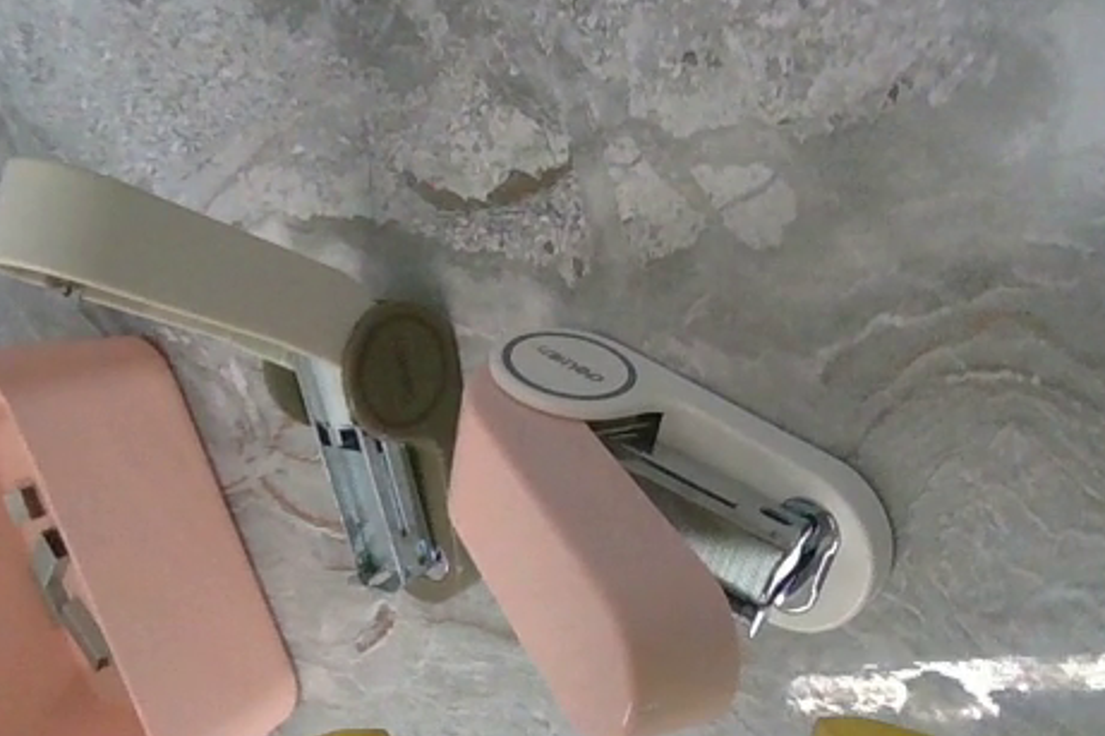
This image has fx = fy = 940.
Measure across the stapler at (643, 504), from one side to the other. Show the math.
True size ≈ 4.7 cm
Edges: (504, 608), (759, 420)
Size in pixels = √((759 - 504)² + (608 - 420)²) = 317 px
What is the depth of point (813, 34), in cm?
12.1
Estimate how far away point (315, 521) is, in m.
0.23
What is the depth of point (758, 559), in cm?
13.4
